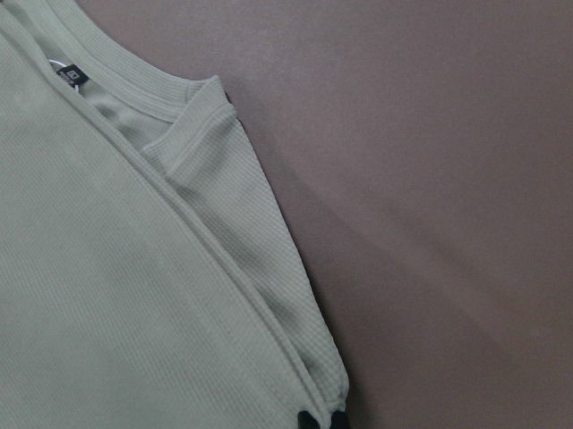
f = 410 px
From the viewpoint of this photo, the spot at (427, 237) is 189 mm away.
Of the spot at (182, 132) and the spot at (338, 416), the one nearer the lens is the spot at (338, 416).
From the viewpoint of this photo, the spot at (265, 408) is 172 mm away.
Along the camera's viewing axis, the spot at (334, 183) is 201 mm out.
